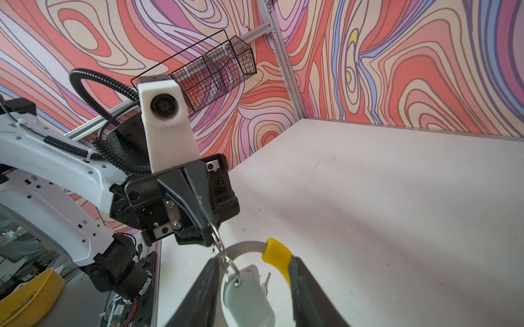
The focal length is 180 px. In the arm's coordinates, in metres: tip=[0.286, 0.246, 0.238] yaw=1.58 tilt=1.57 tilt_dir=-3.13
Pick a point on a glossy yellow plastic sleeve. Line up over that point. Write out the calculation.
Glossy yellow plastic sleeve: at (277, 256)
Spot straight below the gripper: (275, 307)
Offset right in the picture ≈ 0.012 m
Offset up in the picture ≈ 0.011 m
Picture right, in the arm's axes = (cos(yaw), sin(yaw)) = (cos(1.58), sin(1.58)) = (-0.009, 1.000)
Picture up, in the arm's axes = (-sin(yaw), cos(yaw)) = (-1.000, -0.009)
Move = offset right × picture right + offset up × picture up = 0.012 × (-0.009, 1.000) + 0.011 × (-1.000, -0.009) = (-0.011, 0.012) m
Goal = tip + move = (0.286, 0.246) + (-0.011, 0.012) = (0.275, 0.258) m
Distance to move = √((-0.011)² + 0.012²) = 0.016 m
Lined up already (within 0.02 m)? 0.016 < 0.02, so yes
